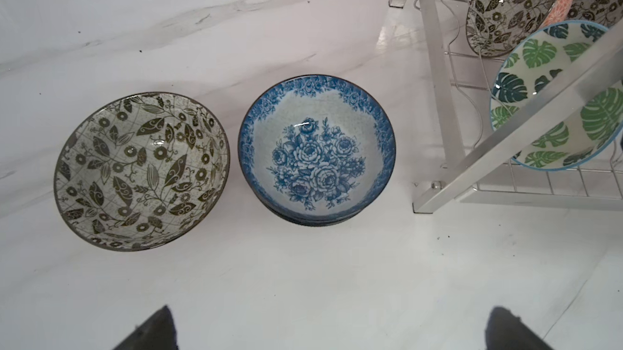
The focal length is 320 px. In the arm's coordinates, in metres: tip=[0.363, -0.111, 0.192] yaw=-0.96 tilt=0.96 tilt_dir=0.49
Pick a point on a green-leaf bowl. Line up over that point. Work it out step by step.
Green-leaf bowl: at (599, 116)
Spot straight below the gripper: (296, 325)
Offset right in the picture ≈ 0.229 m
Offset up in the picture ≈ 0.139 m
Picture right, in the arm's axes = (cos(yaw), sin(yaw)) = (cos(-0.96), sin(-0.96)) = (0.574, -0.819)
Picture up, in the arm's axes = (-sin(yaw), cos(yaw)) = (0.819, 0.574)
Move = offset right · picture right + offset up · picture up = 0.229 · (0.574, -0.819) + 0.139 · (0.819, 0.574) = (0.245, -0.108) m
New position = tip + move = (0.363, -0.111) + (0.245, -0.108) = (0.608, -0.219) m
Distance to move = √(0.245² + (-0.108)²) = 0.268 m
Lined up to begin with (within 0.02 m)? 0.268 ≥ 0.02, so no
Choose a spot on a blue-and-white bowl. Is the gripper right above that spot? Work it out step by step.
Blue-and-white bowl: at (317, 151)
Spot straight below the gripper: (296, 325)
Offset right in the picture ≈ 0.012 m
Offset up in the picture ≈ 0.130 m
Picture right, in the arm's axes = (cos(yaw), sin(yaw)) = (cos(-0.96), sin(-0.96)) = (0.574, -0.819)
Picture up, in the arm's axes = (-sin(yaw), cos(yaw)) = (0.819, 0.574)
Move = offset right · picture right + offset up · picture up = 0.012 · (0.574, -0.819) + 0.130 · (0.819, 0.574) = (0.113, 0.065) m
New position = tip + move = (0.363, -0.111) + (0.113, 0.065) = (0.476, -0.046) m
Distance to move = √(0.113² + 0.065²) = 0.130 m
Lined up (within 0.02 m)? 0.130 ≥ 0.02, so no
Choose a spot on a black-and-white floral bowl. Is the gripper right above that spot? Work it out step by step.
Black-and-white floral bowl: at (142, 172)
Spot straight below the gripper: (296, 325)
Offset right in the picture ≈ -0.136 m
Offset up in the picture ≈ 0.109 m
Picture right, in the arm's axes = (cos(yaw), sin(yaw)) = (cos(-0.96), sin(-0.96)) = (0.574, -0.819)
Picture up, in the arm's axes = (-sin(yaw), cos(yaw)) = (0.819, 0.574)
Move = offset right · picture right + offset up · picture up = -0.136 · (0.574, -0.819) + 0.109 · (0.819, 0.574) = (0.011, 0.174) m
New position = tip + move = (0.363, -0.111) + (0.011, 0.174) = (0.374, 0.063) m
Distance to move = √(0.011² + 0.174²) = 0.174 m
Lined up (within 0.02 m)? 0.174 ≥ 0.02, so no
